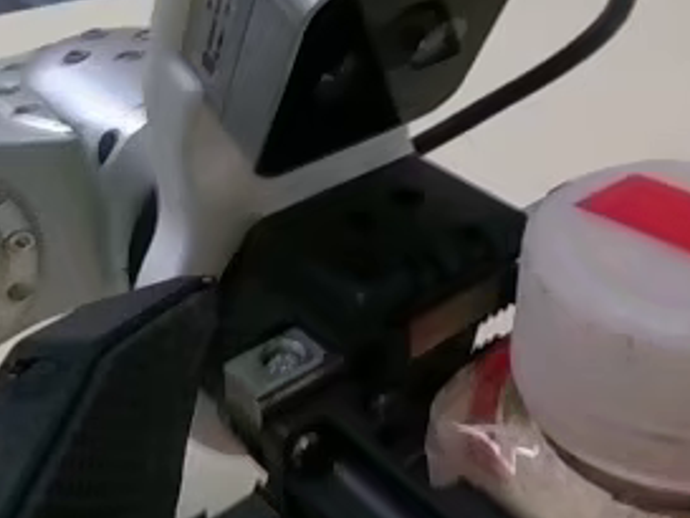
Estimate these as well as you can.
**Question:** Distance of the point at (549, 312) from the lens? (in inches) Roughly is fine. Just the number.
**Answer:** 4

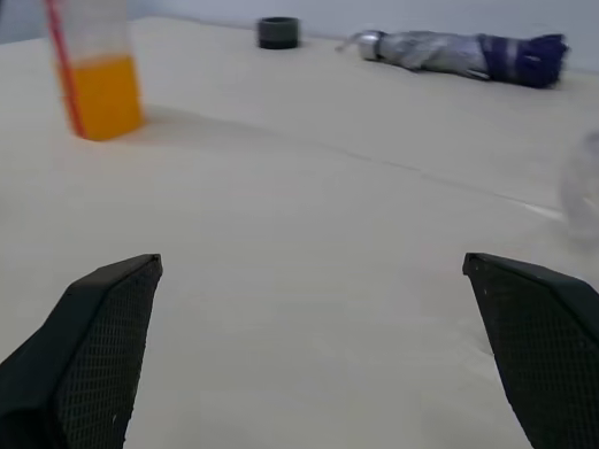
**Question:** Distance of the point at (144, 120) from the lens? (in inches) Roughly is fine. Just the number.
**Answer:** 16

